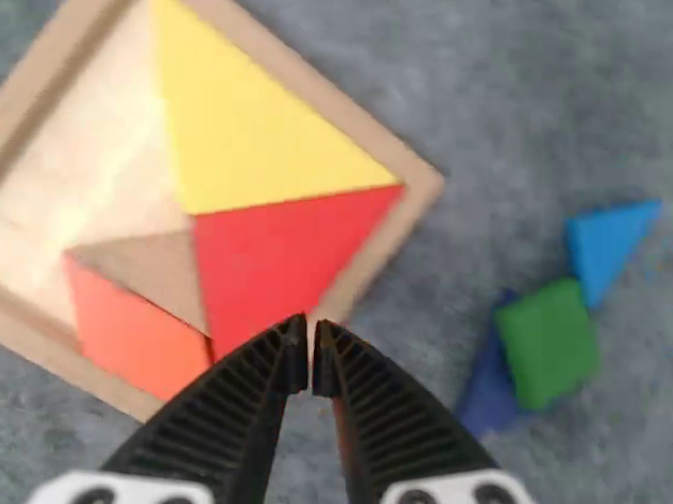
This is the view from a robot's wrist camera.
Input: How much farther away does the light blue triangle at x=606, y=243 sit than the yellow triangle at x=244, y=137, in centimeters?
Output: 2.6
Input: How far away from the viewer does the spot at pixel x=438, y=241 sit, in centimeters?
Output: 17.4
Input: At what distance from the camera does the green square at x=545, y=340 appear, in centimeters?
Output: 16.8
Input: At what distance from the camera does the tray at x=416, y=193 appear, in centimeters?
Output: 16.2
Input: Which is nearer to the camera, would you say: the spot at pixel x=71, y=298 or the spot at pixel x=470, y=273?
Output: spot at pixel x=71, y=298
